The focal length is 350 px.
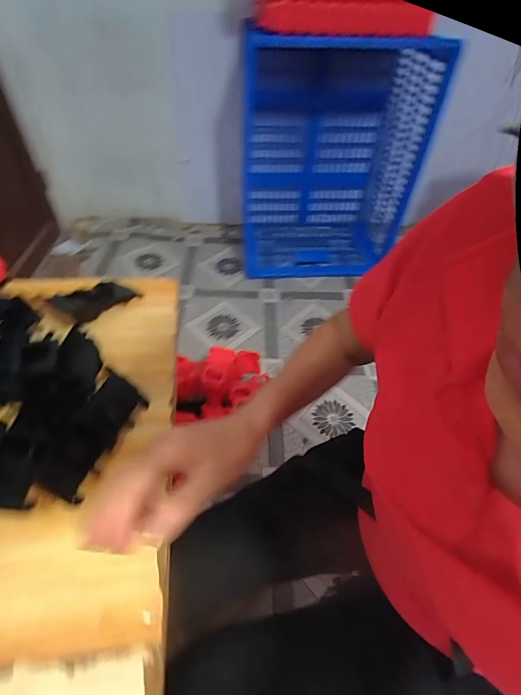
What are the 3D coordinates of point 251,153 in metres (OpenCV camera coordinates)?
(-0.044, -0.907, 1.627)

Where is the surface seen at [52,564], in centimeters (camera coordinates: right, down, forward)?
(-20.0, 20.8, 33.4)

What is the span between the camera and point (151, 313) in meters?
0.572

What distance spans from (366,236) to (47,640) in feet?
5.618

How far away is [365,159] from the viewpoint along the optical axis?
1712 millimetres

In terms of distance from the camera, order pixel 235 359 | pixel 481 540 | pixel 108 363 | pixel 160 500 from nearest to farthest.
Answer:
pixel 481 540, pixel 160 500, pixel 108 363, pixel 235 359

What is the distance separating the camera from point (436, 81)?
1239 millimetres

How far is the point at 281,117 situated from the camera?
1524 mm

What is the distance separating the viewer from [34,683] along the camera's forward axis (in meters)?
0.277

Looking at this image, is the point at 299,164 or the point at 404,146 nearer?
the point at 404,146

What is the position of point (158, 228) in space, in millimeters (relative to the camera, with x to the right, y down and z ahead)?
(-509, -591, 1737)

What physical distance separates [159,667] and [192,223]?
178.6 centimetres

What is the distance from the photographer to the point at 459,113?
4.043 feet

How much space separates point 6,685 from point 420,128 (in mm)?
1659

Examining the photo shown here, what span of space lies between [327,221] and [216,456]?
1863 millimetres

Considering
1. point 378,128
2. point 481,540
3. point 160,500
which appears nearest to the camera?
point 481,540

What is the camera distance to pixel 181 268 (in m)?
1.570

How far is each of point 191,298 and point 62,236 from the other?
2.664ft

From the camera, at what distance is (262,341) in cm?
129.4

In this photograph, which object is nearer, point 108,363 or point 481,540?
point 481,540

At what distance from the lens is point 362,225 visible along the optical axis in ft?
5.478

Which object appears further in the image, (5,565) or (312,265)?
(312,265)

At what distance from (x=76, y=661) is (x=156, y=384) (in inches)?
11.13
